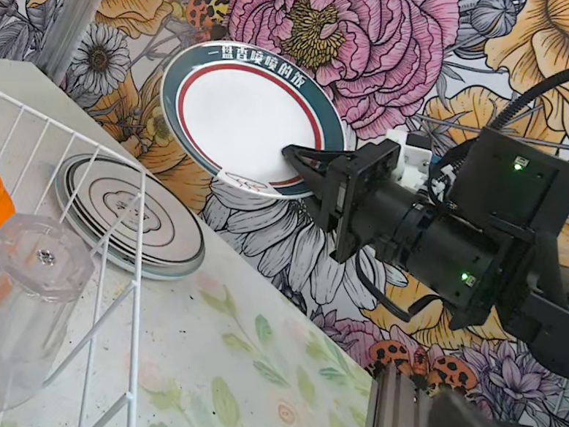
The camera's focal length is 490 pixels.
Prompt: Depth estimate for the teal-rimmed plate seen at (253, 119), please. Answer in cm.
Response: 51.2

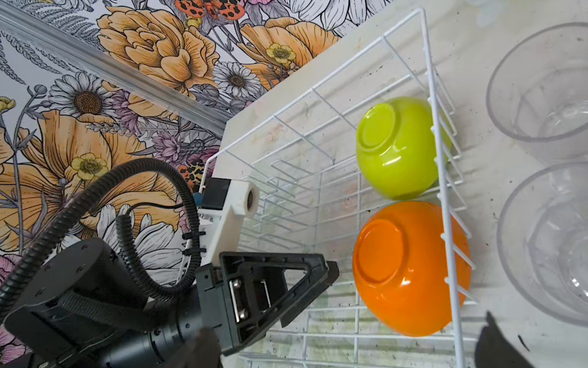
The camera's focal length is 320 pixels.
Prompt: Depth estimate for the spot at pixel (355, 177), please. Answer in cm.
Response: 44.4

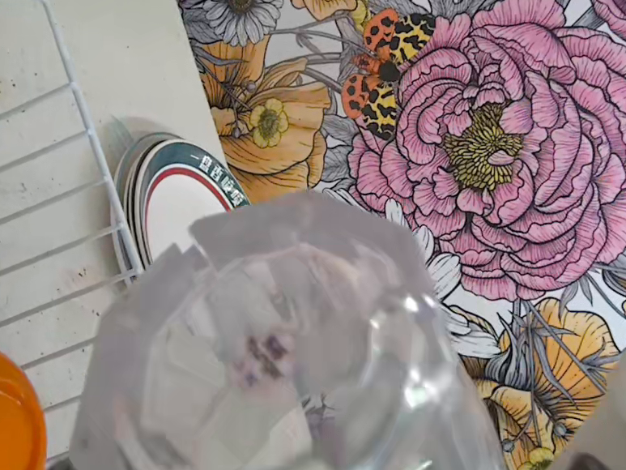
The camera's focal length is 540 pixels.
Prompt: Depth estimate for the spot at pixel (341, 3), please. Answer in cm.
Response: 69.3

